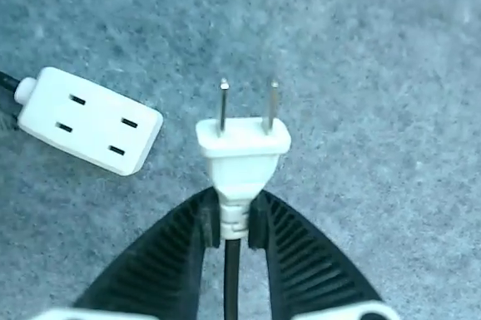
Which is the more distant of the outlet block at x=90, y=120 and the plug at x=240, y=145?

the outlet block

What length does the outlet block at x=90, y=120 have?

approximately 2.0 inches

will need to grip the outlet block at x=90, y=120, how wide is it

approximately 1.1 inches

